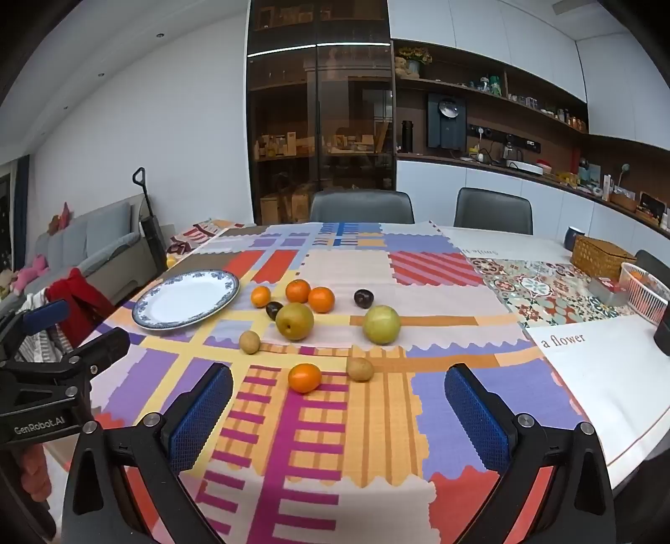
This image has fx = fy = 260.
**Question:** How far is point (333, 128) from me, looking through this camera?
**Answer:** I'd estimate 52.3 inches.

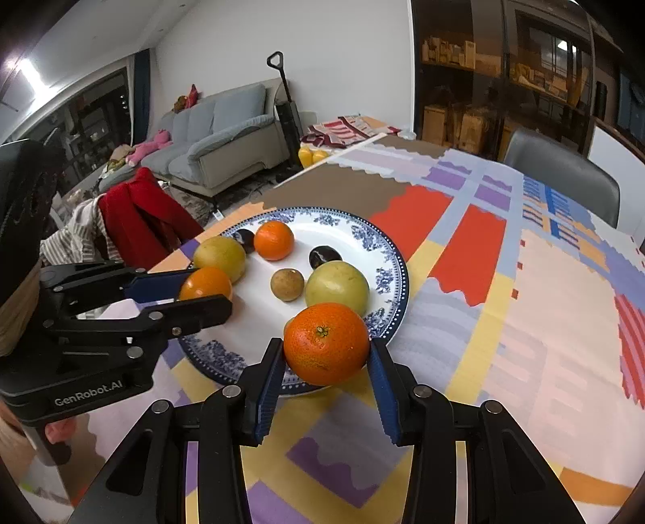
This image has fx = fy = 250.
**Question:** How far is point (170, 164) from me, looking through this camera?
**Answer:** I'd estimate 72.0 inches.

